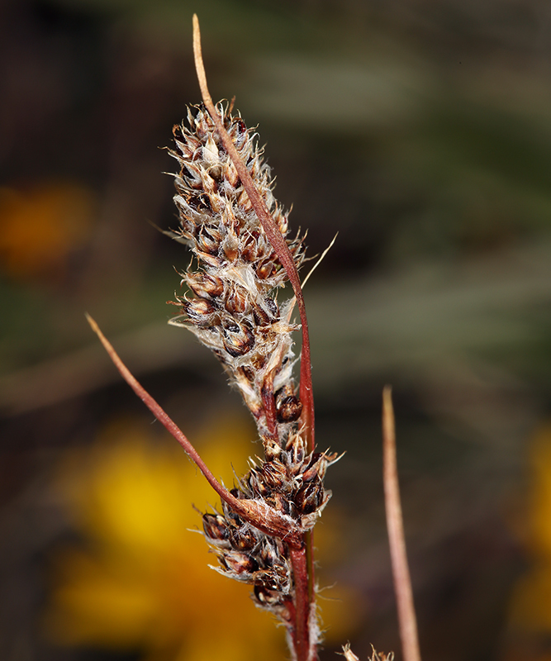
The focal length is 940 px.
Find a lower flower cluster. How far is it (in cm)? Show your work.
Location: (285, 496)
Opposite edges: (255, 601), (300, 437)
Apparent span = sqrt((300 - 255)**2 + (601 - 437)**2) = 170 px
Actual span ~ 1.1 cm
Distance = focal length * actual span / apparent span = 940 * 1.1 / 170 = 6.1 cm
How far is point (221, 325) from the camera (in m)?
0.063
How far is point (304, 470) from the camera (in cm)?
6.1
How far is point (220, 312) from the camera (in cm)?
6.2
